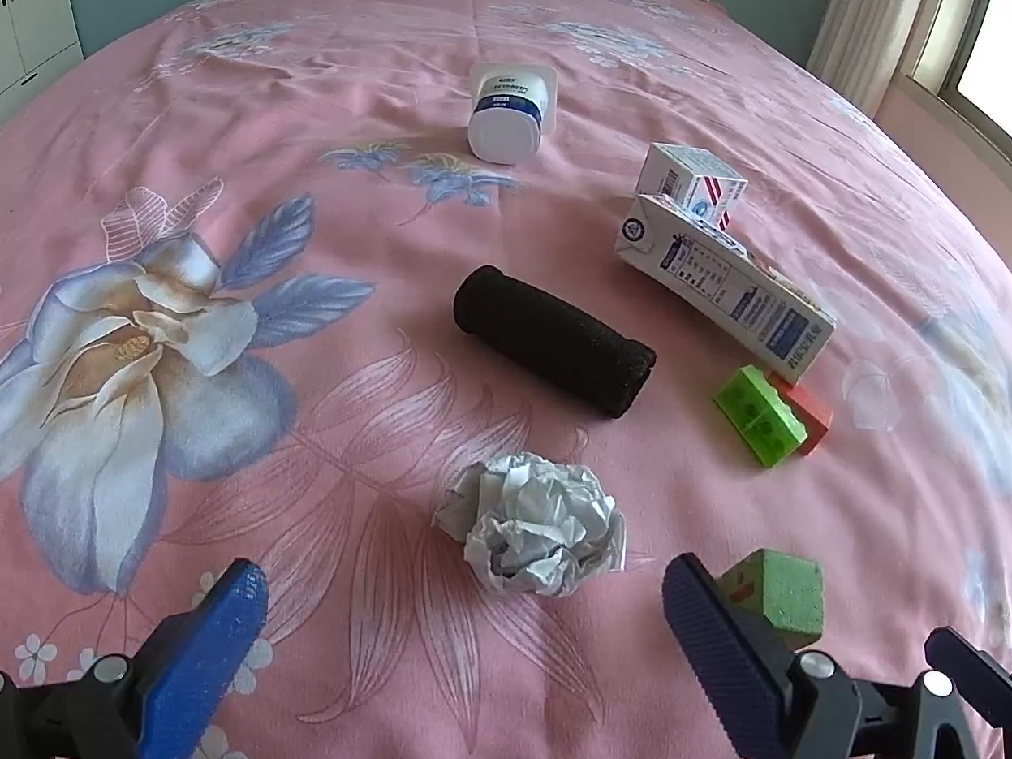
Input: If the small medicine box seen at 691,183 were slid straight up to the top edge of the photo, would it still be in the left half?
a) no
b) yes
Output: a
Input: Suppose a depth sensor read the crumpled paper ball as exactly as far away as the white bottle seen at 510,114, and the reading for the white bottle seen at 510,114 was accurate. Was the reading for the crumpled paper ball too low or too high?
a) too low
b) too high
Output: b
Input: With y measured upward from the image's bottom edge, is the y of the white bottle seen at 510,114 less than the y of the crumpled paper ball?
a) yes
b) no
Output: b
